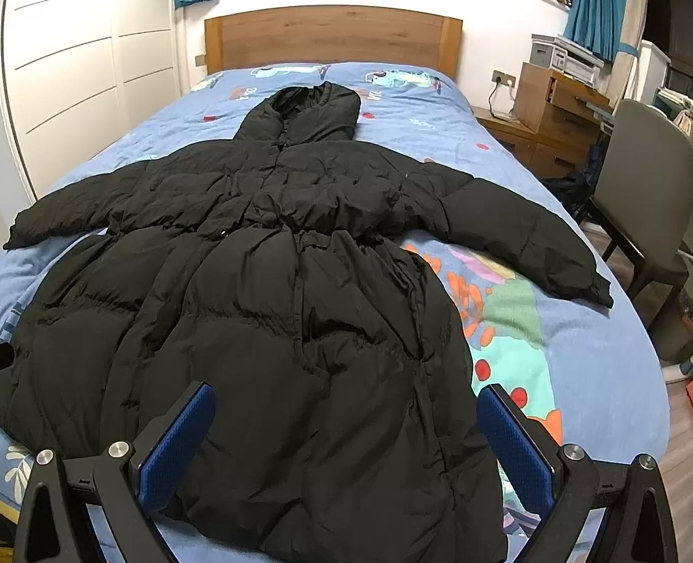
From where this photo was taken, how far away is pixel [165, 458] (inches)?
About 2.5 inches.
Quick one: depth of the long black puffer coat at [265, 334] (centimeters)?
22.2 centimeters.
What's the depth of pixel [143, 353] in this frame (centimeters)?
The depth is 20.7 centimeters.
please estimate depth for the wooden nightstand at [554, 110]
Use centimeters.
Depth: 123.2 centimeters.
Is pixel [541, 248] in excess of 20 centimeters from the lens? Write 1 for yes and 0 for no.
1
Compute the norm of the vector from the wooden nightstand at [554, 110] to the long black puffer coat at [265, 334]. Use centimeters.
About 188.5 centimeters apart.
